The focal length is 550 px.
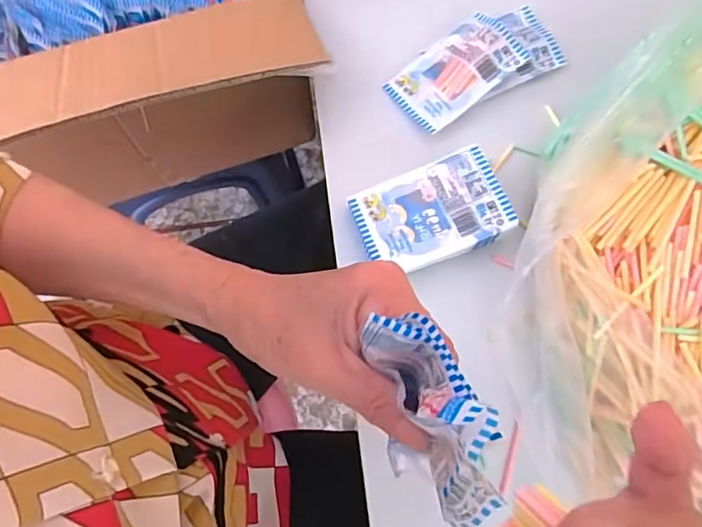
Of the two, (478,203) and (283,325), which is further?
(478,203)

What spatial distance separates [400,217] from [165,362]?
21.0 centimetres

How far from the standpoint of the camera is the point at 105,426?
0.259m

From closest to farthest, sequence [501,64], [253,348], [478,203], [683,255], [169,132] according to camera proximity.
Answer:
[253,348], [683,255], [478,203], [501,64], [169,132]

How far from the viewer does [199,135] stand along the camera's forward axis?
629 mm

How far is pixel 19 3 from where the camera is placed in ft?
1.865

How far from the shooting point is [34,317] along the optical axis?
0.811ft

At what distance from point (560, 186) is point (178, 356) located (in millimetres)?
310

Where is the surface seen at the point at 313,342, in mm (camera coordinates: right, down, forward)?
(-17, 36, 249)

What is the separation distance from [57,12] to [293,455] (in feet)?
1.711

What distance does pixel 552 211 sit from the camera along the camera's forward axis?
0.331 m

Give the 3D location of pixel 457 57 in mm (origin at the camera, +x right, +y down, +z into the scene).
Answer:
(87, -169, 447)

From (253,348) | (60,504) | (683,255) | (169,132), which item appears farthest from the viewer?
(169,132)

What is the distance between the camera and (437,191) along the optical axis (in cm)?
40.1

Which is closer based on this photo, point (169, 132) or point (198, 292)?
point (198, 292)

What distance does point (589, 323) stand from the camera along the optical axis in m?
0.348

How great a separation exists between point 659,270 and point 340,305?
221mm

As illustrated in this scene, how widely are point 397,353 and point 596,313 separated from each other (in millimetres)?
179

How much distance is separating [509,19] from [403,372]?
1.158 ft

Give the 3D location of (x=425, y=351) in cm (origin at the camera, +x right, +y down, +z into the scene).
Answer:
(3.0, 3.5, 21.9)

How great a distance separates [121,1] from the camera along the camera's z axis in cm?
58.5

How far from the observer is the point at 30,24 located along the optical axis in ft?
1.849

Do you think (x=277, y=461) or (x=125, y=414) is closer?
(x=125, y=414)
